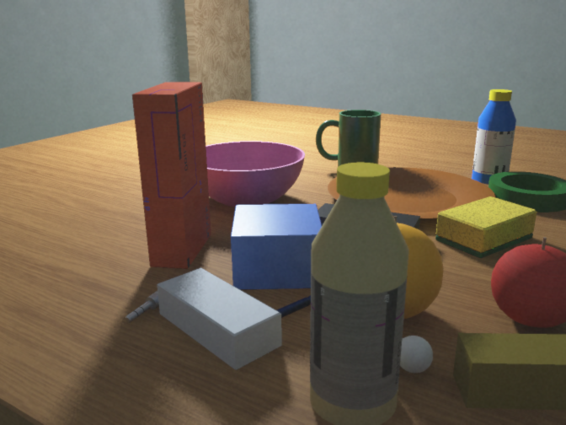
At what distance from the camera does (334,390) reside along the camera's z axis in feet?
1.10

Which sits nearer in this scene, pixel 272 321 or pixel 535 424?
pixel 535 424

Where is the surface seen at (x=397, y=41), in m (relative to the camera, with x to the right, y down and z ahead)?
(0.568, -0.843, 2.680)

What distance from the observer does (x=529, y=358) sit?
0.35m

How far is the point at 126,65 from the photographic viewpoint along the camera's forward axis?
2755 mm

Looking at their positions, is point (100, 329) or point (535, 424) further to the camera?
point (100, 329)

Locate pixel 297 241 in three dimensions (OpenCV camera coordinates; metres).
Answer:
(0.013, 0.027, 0.495)

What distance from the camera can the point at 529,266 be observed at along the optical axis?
0.42m

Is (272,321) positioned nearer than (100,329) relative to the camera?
Yes

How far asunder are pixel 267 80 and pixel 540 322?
2473 millimetres

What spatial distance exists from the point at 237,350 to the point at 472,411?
164 mm

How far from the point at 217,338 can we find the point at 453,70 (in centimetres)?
261.4

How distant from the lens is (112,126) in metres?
1.25

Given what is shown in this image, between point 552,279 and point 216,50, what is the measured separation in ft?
5.61

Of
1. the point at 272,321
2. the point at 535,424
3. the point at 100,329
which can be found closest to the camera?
the point at 535,424

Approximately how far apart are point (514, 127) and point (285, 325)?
0.52m

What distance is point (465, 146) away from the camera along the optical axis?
1037 mm

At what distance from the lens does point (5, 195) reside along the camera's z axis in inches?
30.80

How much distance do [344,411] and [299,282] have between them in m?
0.18

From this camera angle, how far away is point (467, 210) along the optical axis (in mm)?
609

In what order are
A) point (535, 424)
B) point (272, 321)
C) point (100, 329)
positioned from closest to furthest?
point (535, 424), point (272, 321), point (100, 329)

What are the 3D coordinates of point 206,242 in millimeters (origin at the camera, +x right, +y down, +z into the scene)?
(-87, 34, 616)

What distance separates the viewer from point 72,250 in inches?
23.53
